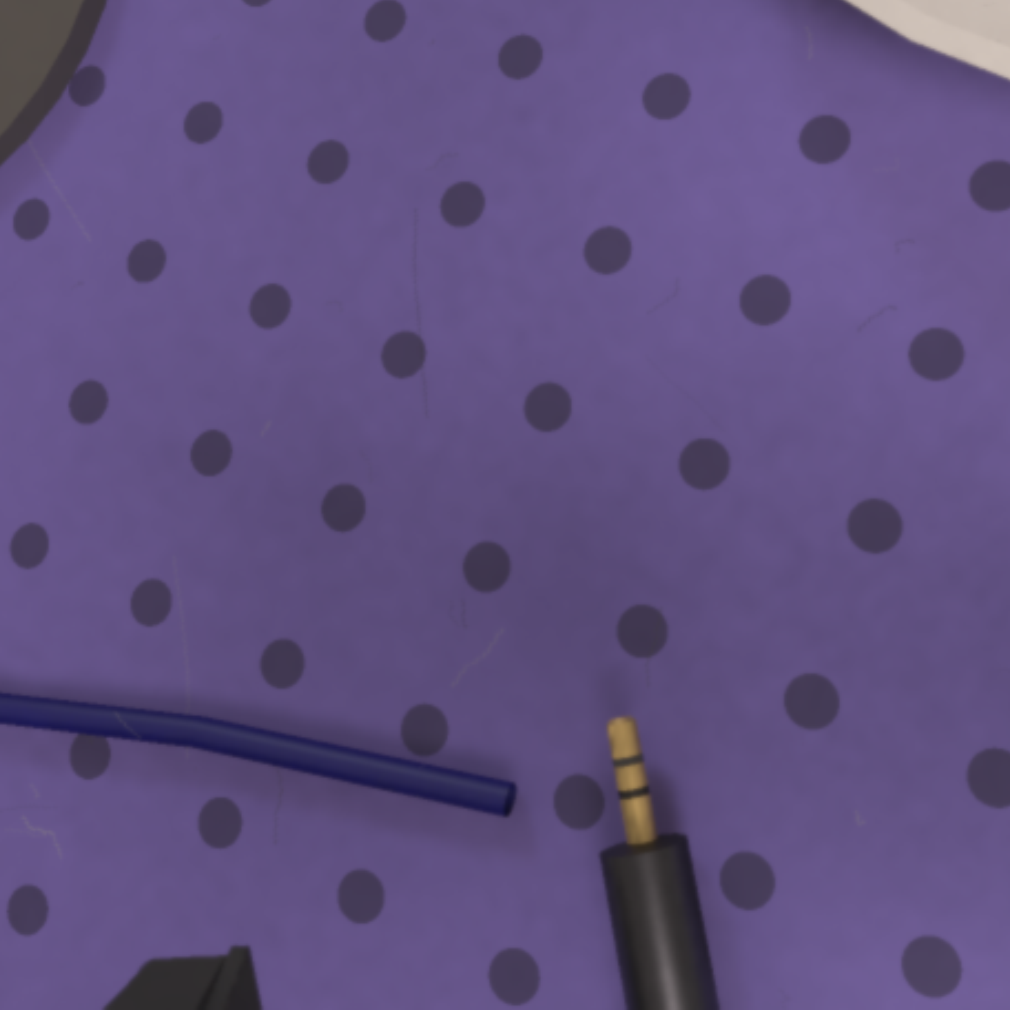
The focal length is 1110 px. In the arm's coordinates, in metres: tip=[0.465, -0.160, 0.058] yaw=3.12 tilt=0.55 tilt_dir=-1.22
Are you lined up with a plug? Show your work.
Plug: at (654, 895)
Going straight down, the gripper lands at: (825, 860)
Error right in the image ≈ -0.017 m
Error up in the image ≈ -0.002 m
Image right, in the arm's axes = (cos(yaw), sin(yaw)) = (cos(3.12), sin(3.12)) = (-1.000, 0.022)
Image up, in the arm's axes = (-sin(yaw), cos(yaw)) = (-0.022, -1.000)
Move = error right * image right + error up * image up = -0.017 * (-1.000, 0.022) + (-0.002) * (-0.022, -1.000) = (0.017, 0.002) m
Target = tip + move = (0.465, -0.160) + (0.017, 0.002) = (0.482, -0.158) m
Length of the move = sqrt(0.017^2 + 0.002^2) = 0.017 m
Lined up (within 0.02 m)? 0.017 < 0.02, so yes
